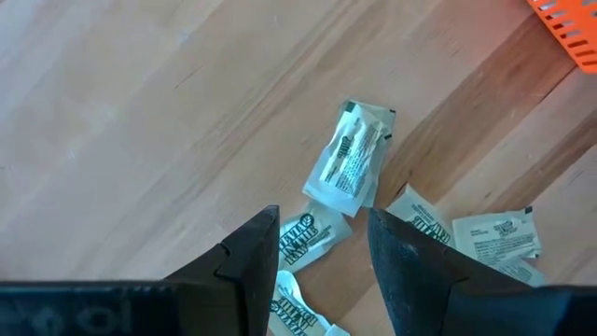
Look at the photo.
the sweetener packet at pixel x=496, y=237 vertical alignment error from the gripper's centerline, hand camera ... down: 0.045 meters
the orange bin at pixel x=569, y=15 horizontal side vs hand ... right
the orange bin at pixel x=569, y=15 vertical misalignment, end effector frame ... up: 0.079 meters
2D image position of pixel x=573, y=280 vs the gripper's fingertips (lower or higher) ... lower
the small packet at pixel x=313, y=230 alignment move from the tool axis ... left: 0.002 meters and down: 0.042 meters
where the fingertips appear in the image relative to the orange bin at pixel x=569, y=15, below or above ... below
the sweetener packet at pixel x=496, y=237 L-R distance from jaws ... right: 0.109 meters
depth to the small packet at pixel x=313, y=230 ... 0.186 meters
